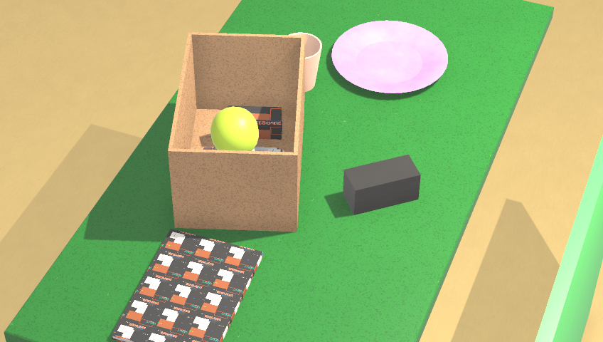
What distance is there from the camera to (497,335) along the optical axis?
3.030 m

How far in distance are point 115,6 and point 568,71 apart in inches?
54.80

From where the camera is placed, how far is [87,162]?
3453mm

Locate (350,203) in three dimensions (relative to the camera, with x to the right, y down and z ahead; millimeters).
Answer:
(81, 54, 2118)

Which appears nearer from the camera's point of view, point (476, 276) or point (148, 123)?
point (476, 276)

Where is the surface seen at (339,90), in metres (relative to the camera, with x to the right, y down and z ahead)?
(0.070, -0.148, 2.345)

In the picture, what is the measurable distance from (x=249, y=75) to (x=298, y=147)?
29.2cm

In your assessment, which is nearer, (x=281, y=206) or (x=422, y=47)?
(x=281, y=206)

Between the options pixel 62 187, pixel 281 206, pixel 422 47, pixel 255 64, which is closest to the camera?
pixel 281 206

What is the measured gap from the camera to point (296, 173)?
1994mm

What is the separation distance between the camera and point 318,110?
2.302m

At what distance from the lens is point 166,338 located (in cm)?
191.0

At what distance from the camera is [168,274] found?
6.570ft

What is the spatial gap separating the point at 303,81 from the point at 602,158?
1.852 feet

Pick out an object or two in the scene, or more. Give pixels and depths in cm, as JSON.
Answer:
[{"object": "plate", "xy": [390, 56], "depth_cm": 241.0}]

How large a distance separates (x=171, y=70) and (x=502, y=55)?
1525 millimetres

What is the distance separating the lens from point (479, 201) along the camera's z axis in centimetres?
335.5

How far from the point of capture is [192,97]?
2.226 meters
